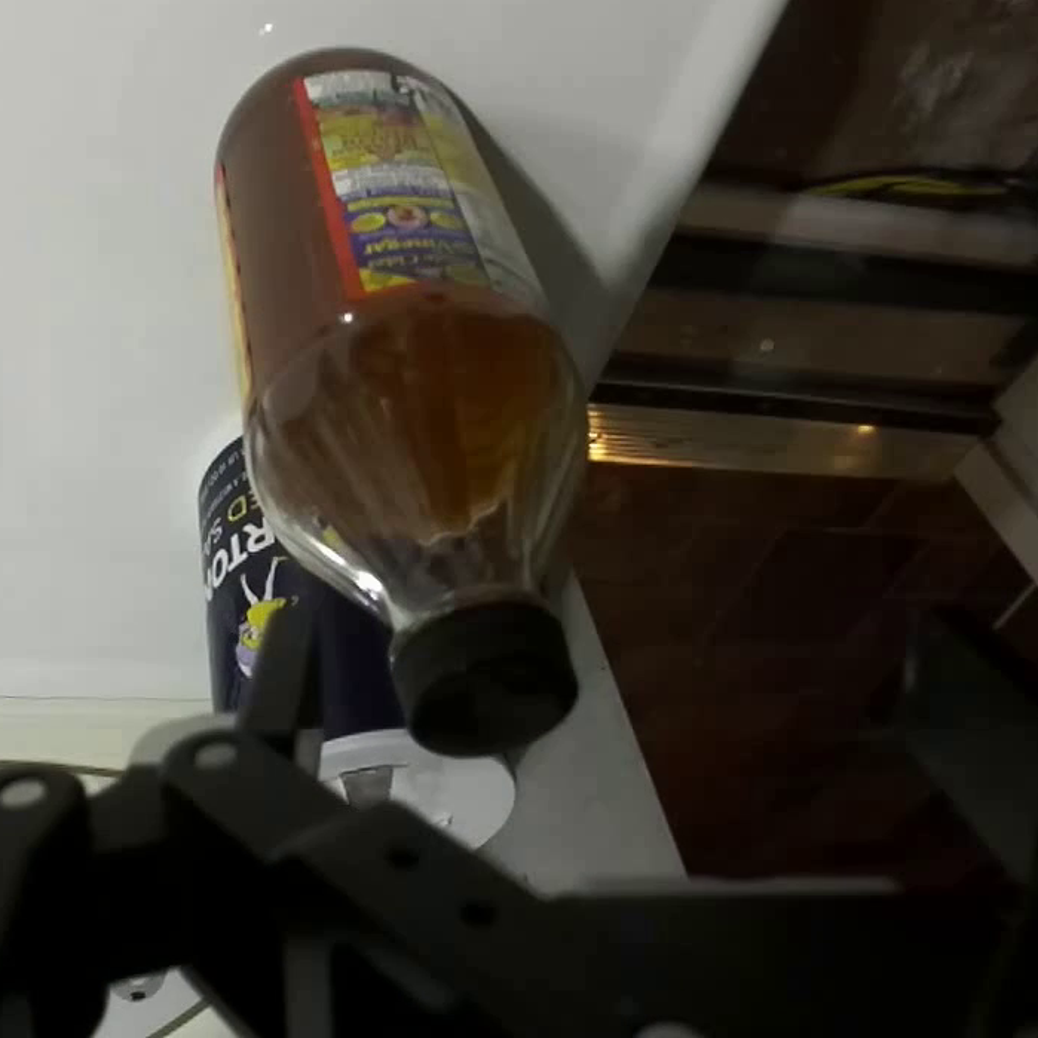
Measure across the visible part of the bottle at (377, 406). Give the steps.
Physical size ≈ 6.6 cm
Edge pixels: (244, 422), (582, 382)
Apparent size = sqrt((582 - 244)^2 + (422 - 382)^2) = 340 px
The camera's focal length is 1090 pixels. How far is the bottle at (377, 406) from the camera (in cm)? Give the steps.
Depth = focal length * physical size / apparent size = 1090 * 6.6 / 340 = 21.2 cm
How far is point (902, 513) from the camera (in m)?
1.764
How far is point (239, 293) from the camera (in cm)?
24.0
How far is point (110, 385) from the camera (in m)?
0.351
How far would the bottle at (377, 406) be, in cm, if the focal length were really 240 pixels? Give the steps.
Depth = focal length * physical size / apparent size = 240 * 6.6 / 340 = 4.7 cm
